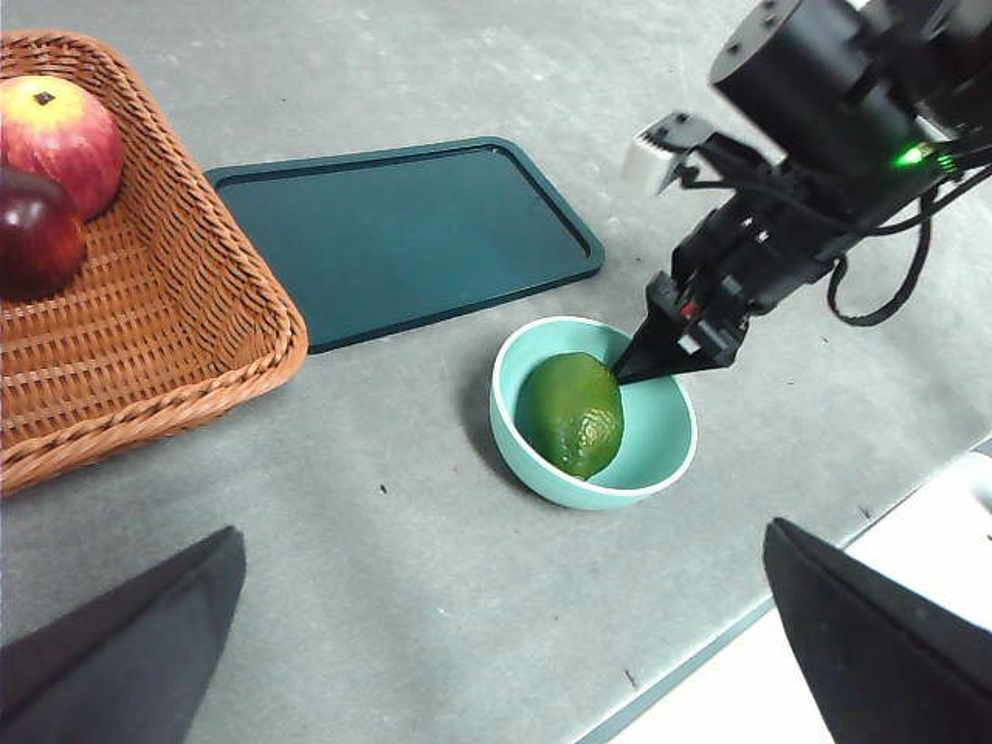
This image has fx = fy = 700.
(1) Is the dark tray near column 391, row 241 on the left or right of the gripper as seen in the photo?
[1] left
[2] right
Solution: [1] left
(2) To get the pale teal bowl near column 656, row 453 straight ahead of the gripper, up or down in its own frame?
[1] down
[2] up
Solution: [1] down
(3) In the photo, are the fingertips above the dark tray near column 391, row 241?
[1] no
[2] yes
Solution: [1] no
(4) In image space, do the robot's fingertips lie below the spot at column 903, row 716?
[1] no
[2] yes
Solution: [1] no
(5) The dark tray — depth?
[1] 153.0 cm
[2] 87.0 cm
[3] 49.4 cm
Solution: [3] 49.4 cm
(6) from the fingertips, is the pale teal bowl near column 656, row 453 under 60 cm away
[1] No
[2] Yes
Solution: [2] Yes
